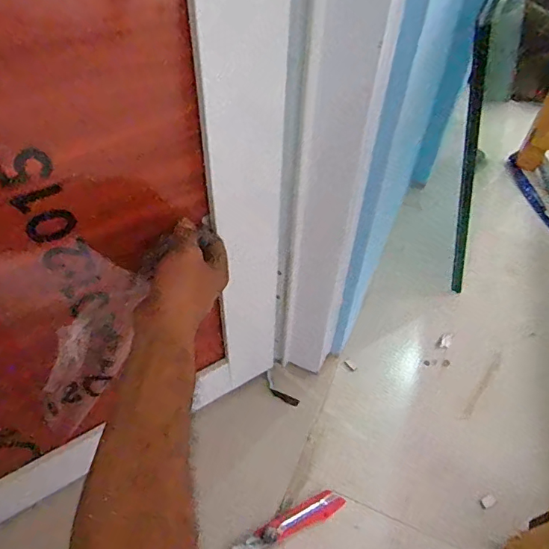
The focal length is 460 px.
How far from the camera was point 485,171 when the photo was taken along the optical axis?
1.27 meters

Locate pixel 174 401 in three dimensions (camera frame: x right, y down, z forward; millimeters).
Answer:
(-82, 105, 379)

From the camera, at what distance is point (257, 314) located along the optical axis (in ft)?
2.19

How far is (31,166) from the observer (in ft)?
1.20

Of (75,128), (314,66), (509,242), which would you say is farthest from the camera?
(509,242)

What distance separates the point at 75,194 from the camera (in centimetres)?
39.7

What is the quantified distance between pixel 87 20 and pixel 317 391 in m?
0.62

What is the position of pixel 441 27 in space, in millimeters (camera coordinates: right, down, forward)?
(314, -463, 885)

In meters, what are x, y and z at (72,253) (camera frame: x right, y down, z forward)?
(-0.184, -0.018, 0.434)

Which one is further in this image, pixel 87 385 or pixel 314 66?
pixel 87 385

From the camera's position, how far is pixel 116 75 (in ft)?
1.18

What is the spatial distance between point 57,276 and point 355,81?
1.068 feet

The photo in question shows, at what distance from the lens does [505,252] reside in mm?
1000

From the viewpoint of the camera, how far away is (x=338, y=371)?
2.664 ft

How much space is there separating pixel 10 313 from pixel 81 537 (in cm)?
21.2

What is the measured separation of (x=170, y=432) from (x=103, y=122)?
0.25 meters

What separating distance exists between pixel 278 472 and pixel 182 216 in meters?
0.43

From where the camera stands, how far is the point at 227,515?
2.106 feet

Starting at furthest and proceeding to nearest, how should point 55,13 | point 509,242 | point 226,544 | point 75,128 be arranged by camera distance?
point 509,242 > point 226,544 > point 75,128 > point 55,13

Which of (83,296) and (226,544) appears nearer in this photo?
(83,296)

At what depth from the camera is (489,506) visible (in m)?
0.68

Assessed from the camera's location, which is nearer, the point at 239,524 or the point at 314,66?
the point at 314,66

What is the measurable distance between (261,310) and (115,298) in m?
0.23
